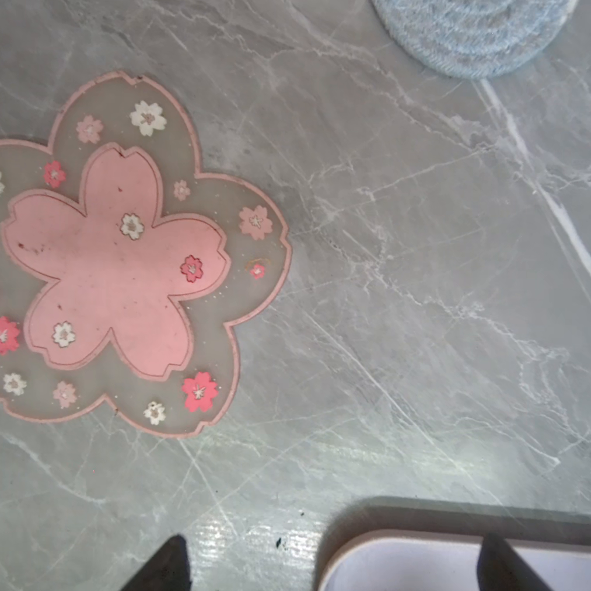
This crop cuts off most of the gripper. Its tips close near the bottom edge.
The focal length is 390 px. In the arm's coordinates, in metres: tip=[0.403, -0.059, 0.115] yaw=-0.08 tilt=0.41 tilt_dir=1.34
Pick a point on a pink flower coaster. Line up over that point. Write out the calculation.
Pink flower coaster: at (112, 244)
Going straight down, the gripper lands at: (317, 431)
Gap right in the picture ~ -0.093 m
Gap up in the picture ~ 0.085 m
Picture right, in the arm's axes = (cos(yaw), sin(yaw)) = (cos(-0.08), sin(-0.08)) = (0.997, -0.080)
Picture up, in the arm's axes = (-sin(yaw), cos(yaw)) = (0.080, 0.997)
Move = gap right * picture right + gap up * picture up = -0.093 * (0.997, -0.080) + 0.085 * (0.080, 0.997) = (-0.086, 0.092) m
New position = tip + move = (0.403, -0.059) + (-0.086, 0.092) = (0.317, 0.033) m
Length of the move = sqrt((-0.086)**2 + 0.092**2) = 0.126 m
Lined up before moving (within 0.02 m)? 0.126 >= 0.02, so no
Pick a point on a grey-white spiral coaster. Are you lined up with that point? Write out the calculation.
Grey-white spiral coaster: at (471, 32)
Going straight down, the gripper lands at: (317, 431)
Gap right in the picture ~ 0.073 m
Gap up in the picture ~ 0.176 m
Picture right, in the arm's axes = (cos(yaw), sin(yaw)) = (cos(-0.08), sin(-0.08)) = (0.997, -0.080)
Picture up, in the arm's axes = (-sin(yaw), cos(yaw)) = (0.080, 0.997)
Move = gap right * picture right + gap up * picture up = 0.073 * (0.997, -0.080) + 0.176 * (0.080, 0.997) = (0.087, 0.170) m
New position = tip + move = (0.403, -0.059) + (0.087, 0.170) = (0.490, 0.111) m
Length of the move = sqrt(0.087**2 + 0.170**2) = 0.191 m
Lined up (within 0.02 m)? 0.191 >= 0.02, so no
